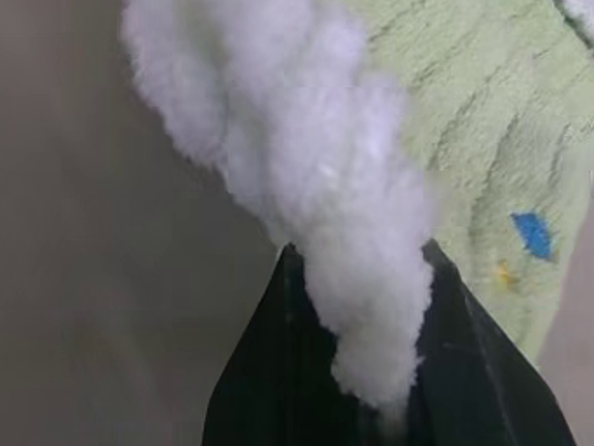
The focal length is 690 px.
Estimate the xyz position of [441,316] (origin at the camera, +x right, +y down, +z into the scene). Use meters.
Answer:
(0.014, 0.009, 0.068)

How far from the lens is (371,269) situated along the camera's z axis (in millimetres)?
67

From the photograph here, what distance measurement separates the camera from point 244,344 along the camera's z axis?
0.068m

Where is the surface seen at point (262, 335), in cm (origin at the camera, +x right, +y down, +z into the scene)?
(-0.3, 1.1, 6.7)

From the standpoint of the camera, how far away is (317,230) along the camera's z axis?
0.068m

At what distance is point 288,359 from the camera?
6.6 centimetres

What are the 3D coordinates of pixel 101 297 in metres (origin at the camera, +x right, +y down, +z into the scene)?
(-0.026, 0.010, 0.091)

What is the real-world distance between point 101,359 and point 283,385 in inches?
1.43

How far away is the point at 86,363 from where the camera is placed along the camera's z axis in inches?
3.55

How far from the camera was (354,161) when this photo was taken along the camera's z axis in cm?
6.6

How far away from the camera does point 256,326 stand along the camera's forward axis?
0.224ft

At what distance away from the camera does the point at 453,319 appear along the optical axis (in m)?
0.068

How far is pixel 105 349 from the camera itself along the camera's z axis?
0.092 meters
